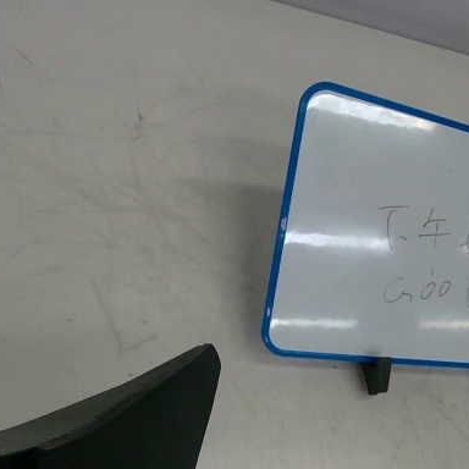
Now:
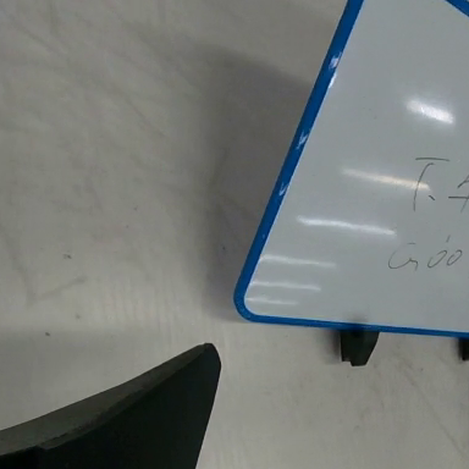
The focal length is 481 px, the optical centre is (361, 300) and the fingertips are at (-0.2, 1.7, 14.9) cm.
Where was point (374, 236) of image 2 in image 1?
[365, 274]
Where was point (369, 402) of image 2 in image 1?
[404, 434]
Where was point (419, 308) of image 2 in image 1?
[427, 339]
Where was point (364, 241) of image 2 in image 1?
[358, 278]
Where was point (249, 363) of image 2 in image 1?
[286, 397]
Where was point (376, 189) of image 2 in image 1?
[356, 236]
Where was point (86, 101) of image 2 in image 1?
[157, 226]
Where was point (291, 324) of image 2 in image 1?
[314, 358]
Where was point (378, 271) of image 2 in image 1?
[377, 305]
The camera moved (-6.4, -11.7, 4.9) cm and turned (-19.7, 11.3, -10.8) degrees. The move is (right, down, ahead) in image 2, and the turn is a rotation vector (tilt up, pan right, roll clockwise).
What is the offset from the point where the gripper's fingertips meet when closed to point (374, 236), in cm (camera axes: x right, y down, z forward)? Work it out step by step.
In image 1: (365, 274)
Lens distortion: small
Corrected for the turn = (365, 274) rotated by (19.7, -11.3, 10.8) degrees = (287, 88)
Shift in y = 88 − 236 = -148 px
Pixels from centre = 88 − 300 = -212 px
Depth = (focal length × move down − pixels from centre × move ahead) / shift = (481 × (-11.7) − (-212) × 4.9) / (-148) = (-5627.7 − (-1038.8)) / (-148) = -4588.9 / (-148) = 31.0 cm
Right of the camera = (x − centre x) × depth / focal length = (374 − 361) × 31.0 / 481 = 0.8 cm
Down from the camera = (y − centre y) × depth / focal length = (236 − 300) × 31.0 / 481 = -4.1 cm
Offset = (right, down, depth) − fingertips = (0.8, -4.1, 31.0) − (-0.2, 1.7, 14.9) = (1.0, -5.8, 16.1) cm
Would closing now pinch that exact spot? no
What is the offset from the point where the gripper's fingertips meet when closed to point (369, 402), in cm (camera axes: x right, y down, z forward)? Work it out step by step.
In image 1: (404, 434)
Lens distortion: small
Corrected for the turn = (404, 434) rotated by (19.7, -11.3, 10.8) degrees = (299, 262)
Shift in y = 262 − 402 = -140 px
Pixels from centre = 262 − 300 = -38 px
Depth = (focal length × move down − pixels from centre × move ahead) / shift = (481 × (-11.7) − (-38) × 4.9) / (-140) = (-5627.7 − (-186.2)) / (-140) = -5441.5 / (-140) = 38.9 cm
Right of the camera = (x − centre x) × depth / focal length = (369 − 361) × 38.9 / 481 = 0.6 cm
Down from the camera = (y − centre y) × depth / focal length = (402 − 300) × 38.9 / 481 = 8.2 cm
Offset = (right, down, depth) − fingertips = (0.6, 8.2, 38.9) − (-0.2, 1.7, 14.9) = (0.8, 6.5, 24.0) cm
Would closing now pinch that exact spot? no
